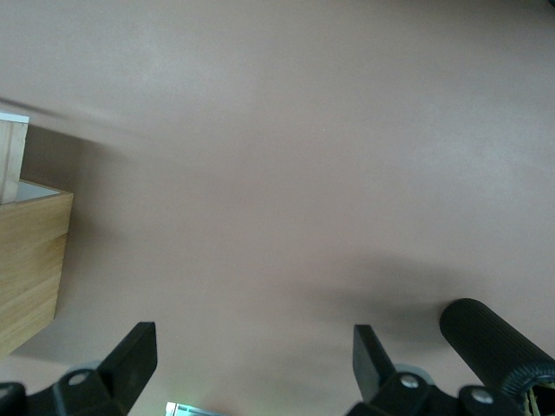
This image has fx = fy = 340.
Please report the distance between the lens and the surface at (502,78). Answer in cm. 53.4 cm
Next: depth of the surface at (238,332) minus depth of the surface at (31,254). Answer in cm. 11.2 cm
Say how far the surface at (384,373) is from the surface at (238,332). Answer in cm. 55.4 cm
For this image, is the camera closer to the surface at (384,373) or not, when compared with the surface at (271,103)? yep
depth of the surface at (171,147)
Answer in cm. 56.7 cm
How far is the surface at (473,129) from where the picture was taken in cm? 55.0 cm
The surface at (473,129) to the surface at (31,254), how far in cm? 73.4 cm
